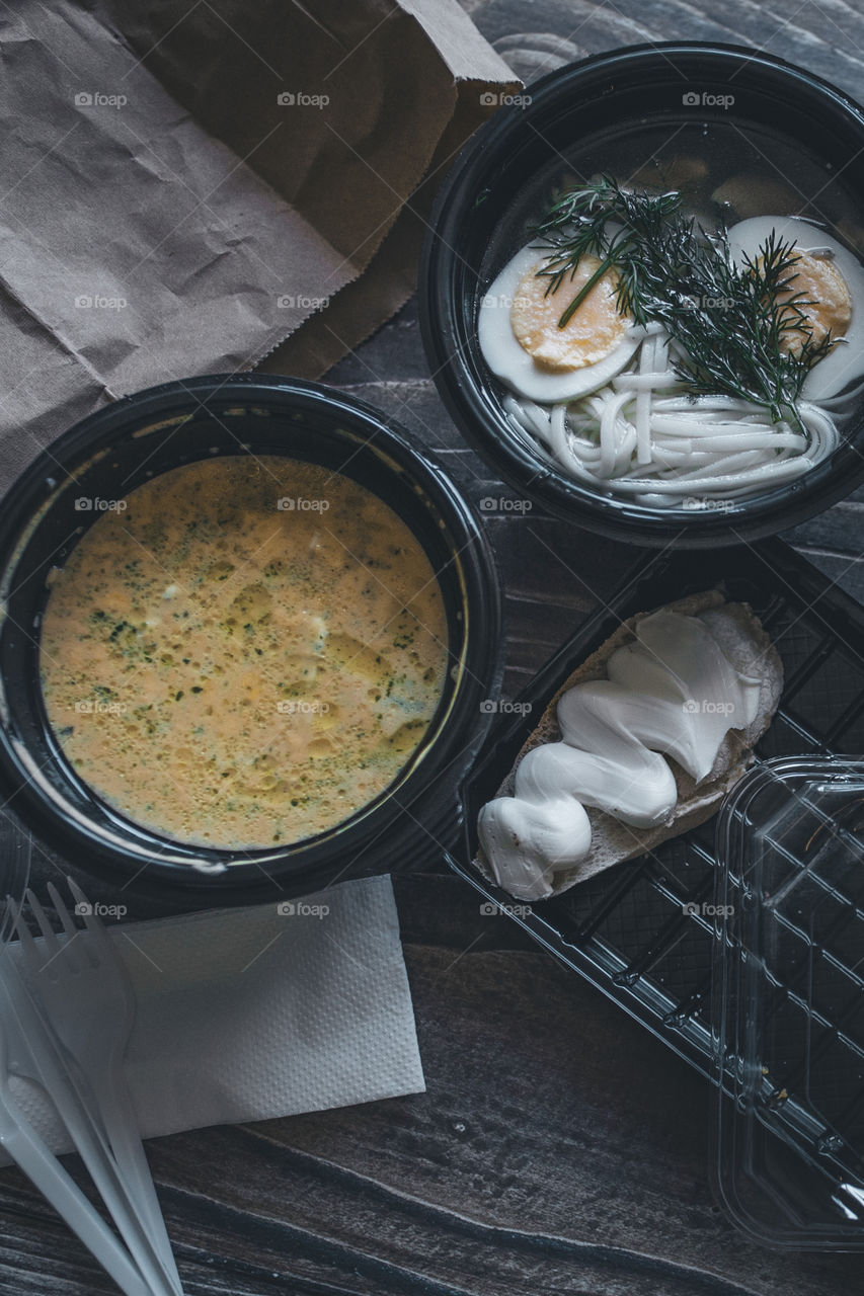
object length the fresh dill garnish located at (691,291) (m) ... 0.096
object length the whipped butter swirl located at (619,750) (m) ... 0.100
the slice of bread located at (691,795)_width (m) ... 0.062
